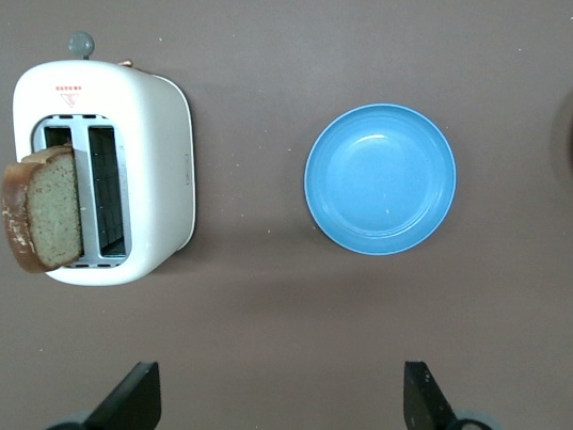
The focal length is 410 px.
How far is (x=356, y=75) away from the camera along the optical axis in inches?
20.87

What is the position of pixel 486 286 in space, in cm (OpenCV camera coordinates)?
(28.6, 10.2, 57.5)

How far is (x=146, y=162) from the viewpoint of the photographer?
1.344 ft

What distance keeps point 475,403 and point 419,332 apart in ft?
0.490

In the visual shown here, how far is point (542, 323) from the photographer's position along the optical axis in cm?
58.2

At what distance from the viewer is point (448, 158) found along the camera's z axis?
0.524m

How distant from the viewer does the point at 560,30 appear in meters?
0.509

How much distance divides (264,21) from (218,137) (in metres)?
0.157

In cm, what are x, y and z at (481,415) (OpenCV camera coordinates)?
(29.8, 30.6, 61.1)

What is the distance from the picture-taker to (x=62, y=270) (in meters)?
0.423

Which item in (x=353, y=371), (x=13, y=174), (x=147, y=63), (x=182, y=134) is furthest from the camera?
(x=353, y=371)

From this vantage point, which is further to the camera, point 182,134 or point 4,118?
point 4,118

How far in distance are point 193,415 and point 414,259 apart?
0.404 meters

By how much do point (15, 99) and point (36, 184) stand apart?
0.101 m

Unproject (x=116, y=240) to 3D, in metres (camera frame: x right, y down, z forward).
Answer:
(-0.177, 0.027, 0.442)

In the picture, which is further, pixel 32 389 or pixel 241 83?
pixel 32 389

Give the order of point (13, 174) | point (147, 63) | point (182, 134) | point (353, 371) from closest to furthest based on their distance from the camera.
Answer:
1. point (13, 174)
2. point (182, 134)
3. point (147, 63)
4. point (353, 371)

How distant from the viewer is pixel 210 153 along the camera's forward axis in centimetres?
55.6

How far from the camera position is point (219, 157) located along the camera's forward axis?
1.826ft

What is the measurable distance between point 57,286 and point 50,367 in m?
0.128

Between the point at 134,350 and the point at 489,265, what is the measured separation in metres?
0.525

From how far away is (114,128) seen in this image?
1.306 feet
